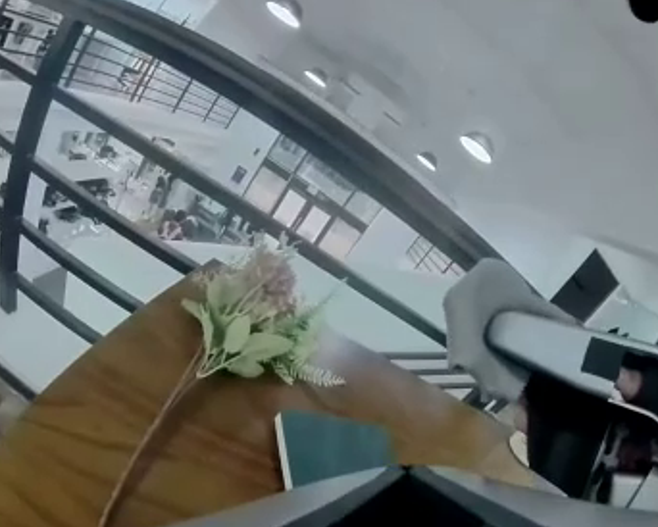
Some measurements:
- what is the distance from camera to the surface at x=628, y=237 minus the distance to the surface at x=260, y=458
I need it in cm.
- 163.3 centimeters
- How far is the surface at x=266, y=508 from me, looking through this camera in cm?
- 6.7 centimeters
- Is the surface at x=612, y=289 located more distant from the camera compared to the surface at x=324, y=124? Yes or no?
- yes
- Say how far the surface at x=260, y=458 is from the surface at x=266, y=508. I need it in cm.
- 17.3 centimeters
- Could you estimate how far the surface at x=495, y=312 is from the camera in cm?
- 14.6 centimeters
- What distance separates the surface at x=176, y=427 from the camera in cm?
- 20.0 centimeters
- How far would I have to move to get from the surface at x=176, y=427 to the surface at x=495, y=312 in a straight line in cm?
- 24.4 centimeters
